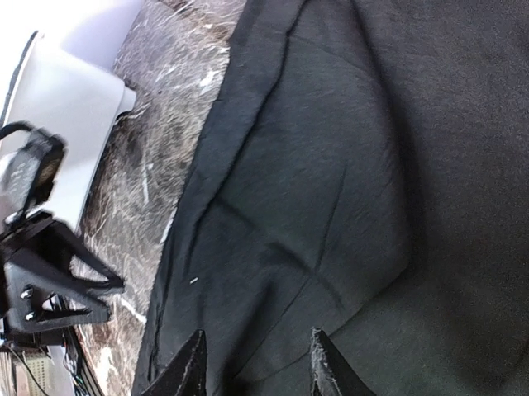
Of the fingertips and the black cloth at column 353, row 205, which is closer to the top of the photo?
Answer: The black cloth at column 353, row 205
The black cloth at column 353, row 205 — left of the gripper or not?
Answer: No
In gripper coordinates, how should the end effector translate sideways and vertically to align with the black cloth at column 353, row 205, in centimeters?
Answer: Right: 4.8 cm, up: 2.4 cm
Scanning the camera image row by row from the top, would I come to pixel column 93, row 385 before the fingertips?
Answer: No
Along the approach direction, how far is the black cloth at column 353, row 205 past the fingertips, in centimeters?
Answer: Roughly 6.2 cm
